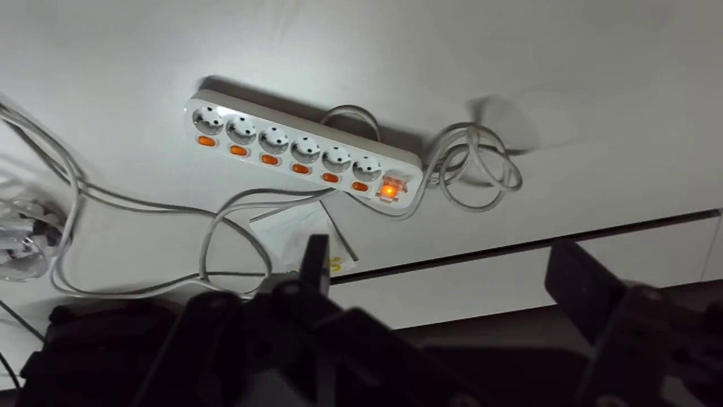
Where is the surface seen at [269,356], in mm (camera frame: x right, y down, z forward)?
(-26, 42, 115)

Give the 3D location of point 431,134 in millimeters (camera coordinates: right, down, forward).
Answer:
(94, -98, 576)

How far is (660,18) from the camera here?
487 millimetres

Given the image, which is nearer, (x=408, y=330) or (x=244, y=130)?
(x=244, y=130)

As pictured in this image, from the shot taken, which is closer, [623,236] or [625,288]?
[625,288]

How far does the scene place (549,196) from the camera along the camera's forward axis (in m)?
0.641

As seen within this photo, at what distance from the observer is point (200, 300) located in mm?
107

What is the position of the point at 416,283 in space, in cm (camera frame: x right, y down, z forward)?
(9.5, 14.2, 75.5)

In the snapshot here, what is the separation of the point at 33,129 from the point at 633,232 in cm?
91.8

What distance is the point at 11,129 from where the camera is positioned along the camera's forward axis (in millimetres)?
573

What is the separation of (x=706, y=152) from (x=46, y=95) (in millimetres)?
912

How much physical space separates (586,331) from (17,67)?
67.4cm

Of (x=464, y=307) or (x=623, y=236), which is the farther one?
(x=464, y=307)

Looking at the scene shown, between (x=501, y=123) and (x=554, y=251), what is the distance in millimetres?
445

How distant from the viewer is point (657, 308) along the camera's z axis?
0.110 m

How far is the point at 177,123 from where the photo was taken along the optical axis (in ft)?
1.862

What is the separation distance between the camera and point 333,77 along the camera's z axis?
1.731 feet

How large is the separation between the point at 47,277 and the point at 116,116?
15.02 inches

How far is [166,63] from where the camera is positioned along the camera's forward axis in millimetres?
519

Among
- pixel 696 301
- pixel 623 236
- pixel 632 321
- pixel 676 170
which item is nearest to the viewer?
pixel 632 321

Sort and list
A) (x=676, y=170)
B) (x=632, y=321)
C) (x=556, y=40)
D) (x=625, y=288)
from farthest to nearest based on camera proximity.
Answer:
(x=676, y=170) > (x=556, y=40) > (x=625, y=288) > (x=632, y=321)

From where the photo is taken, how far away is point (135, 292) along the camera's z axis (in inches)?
30.05

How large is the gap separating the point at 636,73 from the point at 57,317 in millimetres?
1024
